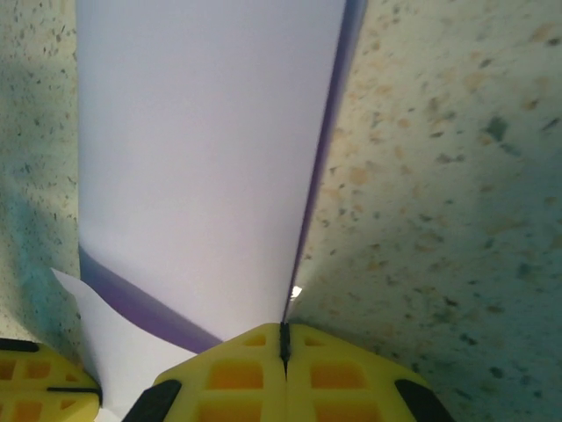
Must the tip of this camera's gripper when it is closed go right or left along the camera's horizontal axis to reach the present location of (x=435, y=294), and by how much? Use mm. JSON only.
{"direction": "right", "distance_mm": 31}

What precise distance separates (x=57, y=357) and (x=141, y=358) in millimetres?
59

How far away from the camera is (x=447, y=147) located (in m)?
0.065

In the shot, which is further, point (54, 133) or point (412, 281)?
point (54, 133)

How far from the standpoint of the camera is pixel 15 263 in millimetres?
194

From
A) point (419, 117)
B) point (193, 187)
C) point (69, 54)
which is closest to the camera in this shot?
point (419, 117)

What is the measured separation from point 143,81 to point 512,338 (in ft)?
0.386

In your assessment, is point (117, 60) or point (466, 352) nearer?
point (466, 352)

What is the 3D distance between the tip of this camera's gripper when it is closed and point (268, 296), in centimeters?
1.3

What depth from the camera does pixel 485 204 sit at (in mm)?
64

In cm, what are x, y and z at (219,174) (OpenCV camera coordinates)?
(-1.8, -1.1, 9.8)

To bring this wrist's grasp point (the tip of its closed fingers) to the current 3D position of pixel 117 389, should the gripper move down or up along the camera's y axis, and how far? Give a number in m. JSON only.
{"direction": "down", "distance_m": 0.045}

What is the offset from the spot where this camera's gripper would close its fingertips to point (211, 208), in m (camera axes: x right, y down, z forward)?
(-0.022, -0.036, 0.009)

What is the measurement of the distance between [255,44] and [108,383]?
161 mm

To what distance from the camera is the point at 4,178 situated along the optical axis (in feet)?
0.588

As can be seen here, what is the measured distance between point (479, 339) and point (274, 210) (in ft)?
0.176

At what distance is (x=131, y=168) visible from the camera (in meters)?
0.119

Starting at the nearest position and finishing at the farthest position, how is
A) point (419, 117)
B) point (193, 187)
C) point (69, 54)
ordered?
point (419, 117)
point (193, 187)
point (69, 54)

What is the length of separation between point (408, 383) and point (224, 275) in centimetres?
6.0

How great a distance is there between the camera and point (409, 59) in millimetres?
66

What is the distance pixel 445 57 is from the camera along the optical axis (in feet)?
0.206

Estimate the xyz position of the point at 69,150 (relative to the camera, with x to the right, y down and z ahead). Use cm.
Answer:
(-8.7, -2.6, 13.9)

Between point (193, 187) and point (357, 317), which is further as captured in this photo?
point (193, 187)

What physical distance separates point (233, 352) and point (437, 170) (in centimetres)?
5.6

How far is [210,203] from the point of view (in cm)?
10.2

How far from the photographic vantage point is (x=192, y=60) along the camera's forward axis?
95 mm

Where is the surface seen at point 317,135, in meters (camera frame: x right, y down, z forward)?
(0.008, -0.018, 0.079)
